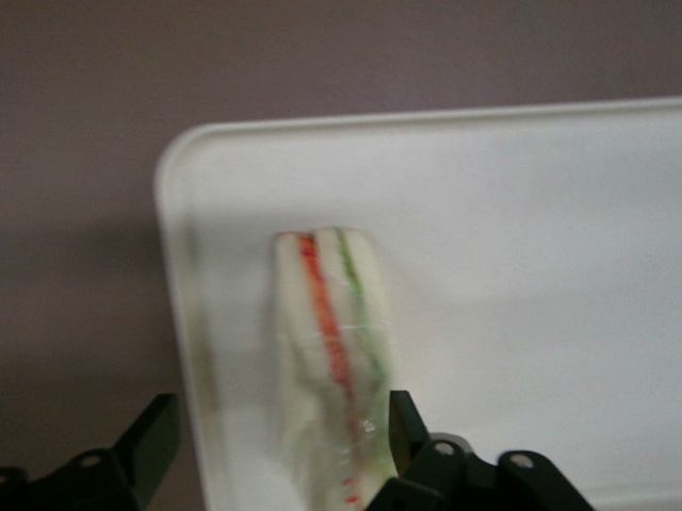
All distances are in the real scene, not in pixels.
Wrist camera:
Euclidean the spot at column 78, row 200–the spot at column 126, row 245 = 3.4 cm.
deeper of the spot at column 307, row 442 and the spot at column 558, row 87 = The spot at column 558, row 87.
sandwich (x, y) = column 331, row 352
